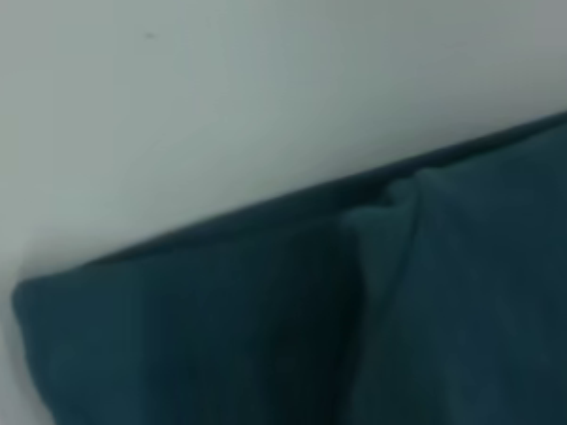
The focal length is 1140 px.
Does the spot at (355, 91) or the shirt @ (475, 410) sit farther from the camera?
spot at (355, 91)
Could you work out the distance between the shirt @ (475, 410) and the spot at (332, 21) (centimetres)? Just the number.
8.6
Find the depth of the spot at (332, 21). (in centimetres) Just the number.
24.0
